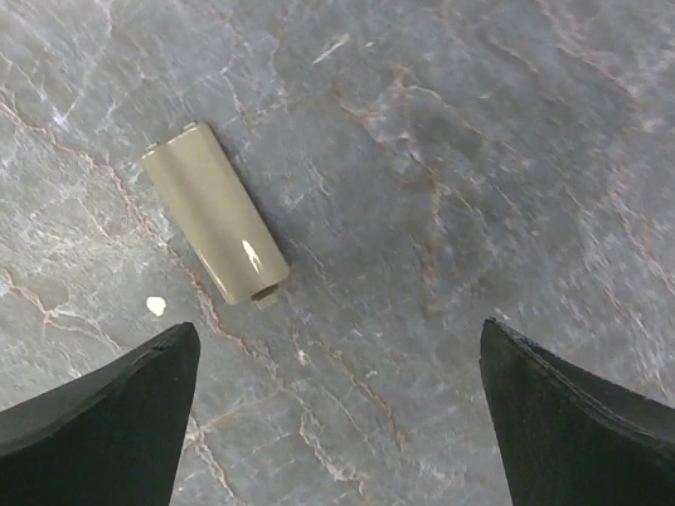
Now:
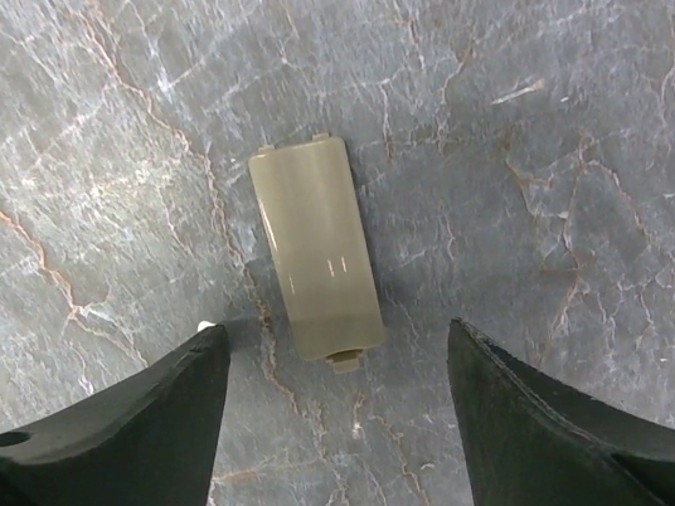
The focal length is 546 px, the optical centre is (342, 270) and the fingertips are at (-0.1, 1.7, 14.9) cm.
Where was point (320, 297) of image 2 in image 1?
[229, 253]
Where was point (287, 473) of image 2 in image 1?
[259, 408]
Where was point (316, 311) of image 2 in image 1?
[230, 264]
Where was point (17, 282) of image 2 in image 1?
out of view
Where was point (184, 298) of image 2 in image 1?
[128, 283]
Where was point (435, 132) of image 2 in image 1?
[277, 98]
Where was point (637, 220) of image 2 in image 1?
[467, 123]
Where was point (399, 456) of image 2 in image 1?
[345, 370]
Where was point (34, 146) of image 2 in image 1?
out of view
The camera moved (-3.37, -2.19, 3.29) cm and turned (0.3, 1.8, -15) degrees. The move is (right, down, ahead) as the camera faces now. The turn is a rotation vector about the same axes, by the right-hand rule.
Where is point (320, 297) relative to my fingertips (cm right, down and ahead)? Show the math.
Match in image 1: (229, 253)
Lens distortion: small
Without the rotation = (229, 253) rotated by (-0.3, -1.8, 15) degrees = (219, 225)
Parallax in x = 219 − 320 = -101 px
Pixels from centre = 219 − 342 = -123 px
Depth = (focal length × move right − pixels from centre × move ahead) ÷ parallax = (546 × (-3.37) − (-123) × 3.29) ÷ (-101) = (-1840.02 − (-404.67)) ÷ (-101) = -1435.35 ÷ (-101) = 14.2 cm
Right of the camera = (x − centre x) × depth ÷ focal length = (320 − 342) × 14.2 ÷ 546 = -0.6 cm
Down from the camera = (y − centre y) × depth ÷ focal length = (297 − 270) × 14.2 ÷ 546 = 0.7 cm
From the fingertips = (right, down, depth) − fingertips = (-0.6, 0.7, 14.2) − (-0.1, 1.7, 14.9) = (-0.5, -1.0, -0.7) cm
If I closed now, would that point be between the fingertips? maybe
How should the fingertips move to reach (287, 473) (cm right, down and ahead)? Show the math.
Match in image 1: (259, 408)
Lens distortion: small
Without the rotation = (259, 408) rotated by (-0.3, -1.8, 15) degrees = (208, 383)
Parallax in y = 383 − 473 = -90 px
Pixels from centre = 383 − 270 = 113 px
Depth = (focal length × move down − pixels from centre × move ahead) ÷ parallax = (546 × (-2.19) − 113 × 3.29) ÷ (-90) = (-1195.74 − 371.77) ÷ (-90) = -1567.51 ÷ (-90) = 17.4 cm
Right of the camera = (x − centre x) × depth ÷ focal length = (287 − 342) × 17.4 ÷ 546 = -1.8 cm
Down from the camera = (y − centre y) × depth ÷ focal length = (473 − 270) × 17.4 ÷ 546 = 6.5 cm
From the fingertips = (right, down, depth) − fingertips = (-1.8, 6.5, 17.4) − (-0.1, 1.7, 14.9) = (-1.7, 4.8, 2.5) cm
If I closed now, would that point be between the fingertips? no
